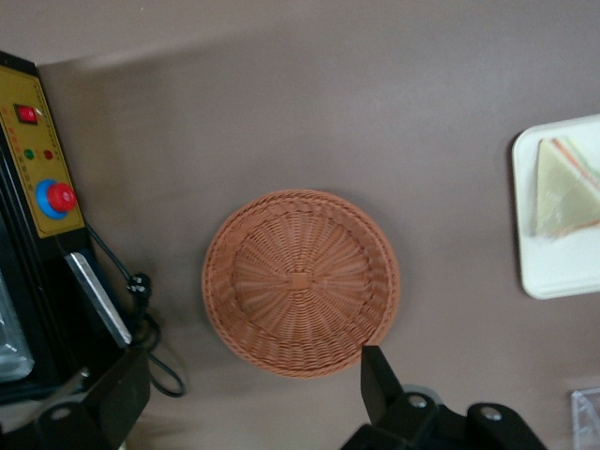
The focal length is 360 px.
distance from camera to the spot at pixel <480, 198>: 556 mm
distance the spot at pixel <157, 427> to the spot at pixel <480, 198>: 684 mm
the spot at pixel <333, 307> range from camera: 587 mm
closer to viewer the spot at pixel <342, 142> vs the spot at pixel <157, 427>: The spot at pixel <342, 142>
estimated 3D distance, the spot at pixel <203, 257> to the spot at pixel <333, 307>: 225 mm
